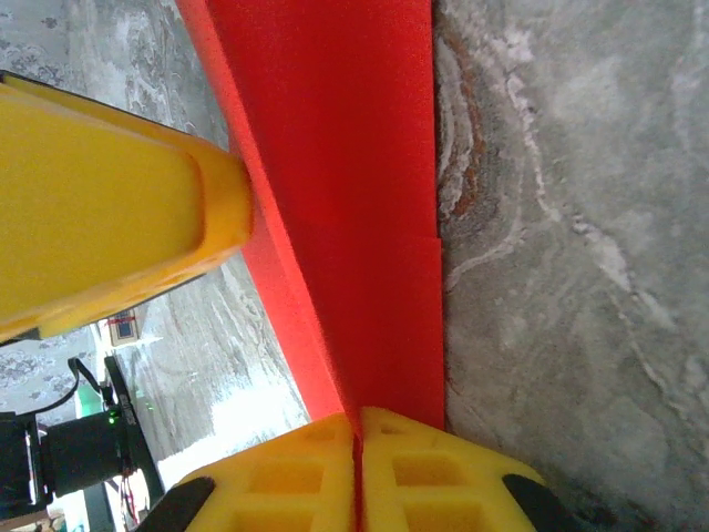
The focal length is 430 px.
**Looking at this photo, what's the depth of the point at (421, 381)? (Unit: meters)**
0.082m.

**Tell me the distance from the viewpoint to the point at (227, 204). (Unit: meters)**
0.074m.

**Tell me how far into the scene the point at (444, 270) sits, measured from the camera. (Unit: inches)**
3.1in.

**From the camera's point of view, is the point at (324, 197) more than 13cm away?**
Nope.

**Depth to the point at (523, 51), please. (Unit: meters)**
0.063m.

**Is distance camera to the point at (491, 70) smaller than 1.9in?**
Nope.

